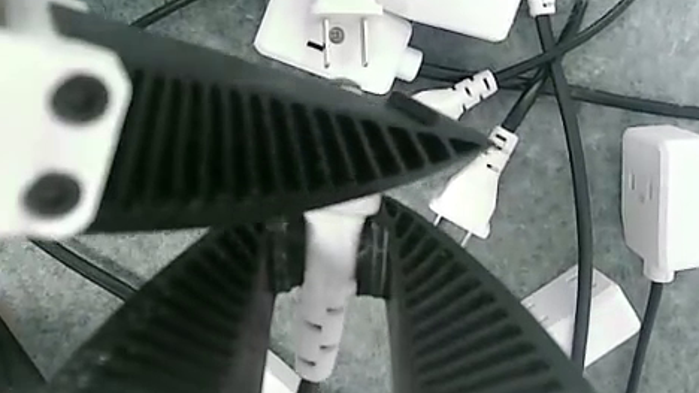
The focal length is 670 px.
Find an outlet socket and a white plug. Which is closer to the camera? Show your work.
Outlet socket: pixel (666, 178), depth ≈ 23.5 cm
White plug: pixel (329, 289), depth ≈ 12.8 cm
Depths: 12.8 < 23.5
Closer to the camera: white plug
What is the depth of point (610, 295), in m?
0.239
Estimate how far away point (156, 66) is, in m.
0.086
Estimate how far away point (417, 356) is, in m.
0.094
